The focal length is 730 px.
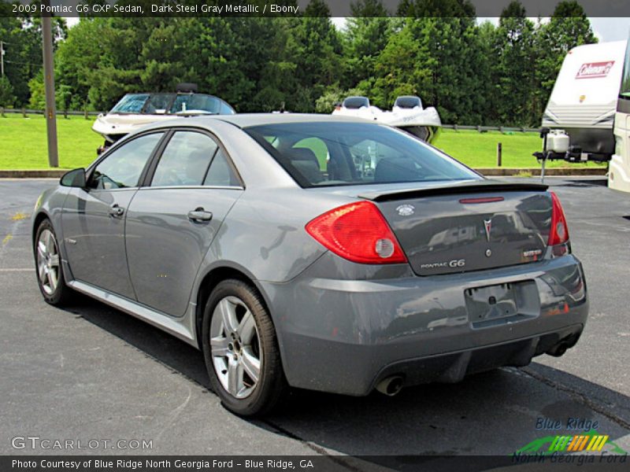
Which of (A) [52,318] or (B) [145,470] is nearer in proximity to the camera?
(B) [145,470]

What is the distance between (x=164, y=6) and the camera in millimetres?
72500

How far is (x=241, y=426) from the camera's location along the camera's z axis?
3.48 m

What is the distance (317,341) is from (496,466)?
92 cm

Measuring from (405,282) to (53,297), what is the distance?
11.6 feet

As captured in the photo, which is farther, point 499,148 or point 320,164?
point 499,148

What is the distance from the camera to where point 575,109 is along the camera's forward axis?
17.2m

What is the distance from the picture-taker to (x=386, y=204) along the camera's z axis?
128 inches

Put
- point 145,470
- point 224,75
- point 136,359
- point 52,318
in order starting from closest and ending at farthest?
point 145,470
point 136,359
point 52,318
point 224,75

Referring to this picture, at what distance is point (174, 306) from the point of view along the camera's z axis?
4090mm

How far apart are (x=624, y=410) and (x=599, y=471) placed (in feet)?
2.58

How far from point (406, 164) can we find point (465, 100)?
258 feet

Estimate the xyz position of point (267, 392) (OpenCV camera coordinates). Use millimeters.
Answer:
(-223, 734, 3408)

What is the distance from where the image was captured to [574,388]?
4035 mm

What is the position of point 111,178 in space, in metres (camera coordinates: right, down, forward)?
(-1.39, -0.39, 4.97)

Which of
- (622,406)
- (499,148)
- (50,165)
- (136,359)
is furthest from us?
(499,148)

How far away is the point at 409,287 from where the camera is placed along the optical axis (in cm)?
314

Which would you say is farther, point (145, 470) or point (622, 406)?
point (622, 406)

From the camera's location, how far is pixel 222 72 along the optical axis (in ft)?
236

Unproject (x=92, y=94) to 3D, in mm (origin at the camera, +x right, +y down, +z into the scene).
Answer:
(-22227, -14123, 72875)

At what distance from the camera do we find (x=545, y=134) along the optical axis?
17.2 meters

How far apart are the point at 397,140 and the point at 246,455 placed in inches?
86.7

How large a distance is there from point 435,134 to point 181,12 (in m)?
60.3
